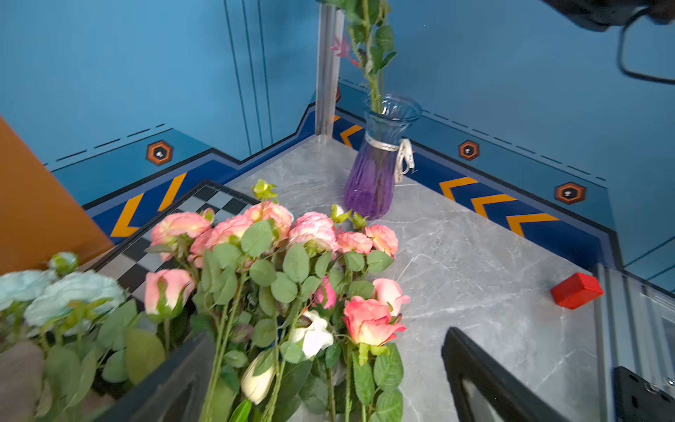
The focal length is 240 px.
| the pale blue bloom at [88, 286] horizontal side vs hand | left |
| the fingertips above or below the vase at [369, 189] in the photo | below |
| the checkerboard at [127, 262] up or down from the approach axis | down |
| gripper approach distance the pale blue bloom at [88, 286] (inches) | 6 |
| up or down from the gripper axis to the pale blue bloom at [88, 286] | down |
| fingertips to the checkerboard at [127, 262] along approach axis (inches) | 9 |
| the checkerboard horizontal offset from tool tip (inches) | 12 to the left |
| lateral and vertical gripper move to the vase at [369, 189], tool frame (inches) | 3 to the right; 4 down |
